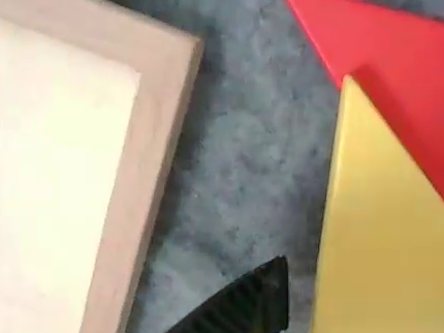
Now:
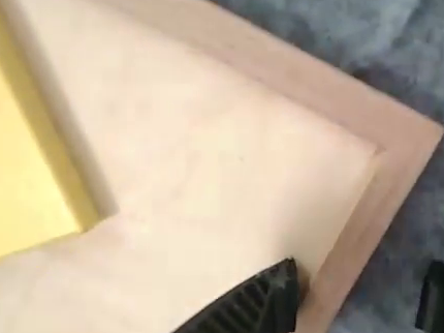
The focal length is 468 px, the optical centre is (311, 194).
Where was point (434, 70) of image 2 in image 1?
out of view
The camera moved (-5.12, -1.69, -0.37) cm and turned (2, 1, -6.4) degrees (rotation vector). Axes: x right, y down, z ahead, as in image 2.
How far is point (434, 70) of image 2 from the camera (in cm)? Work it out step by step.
Match in image 1: out of view, so can't triangulate
Depth by eye ≈ 10.9 cm
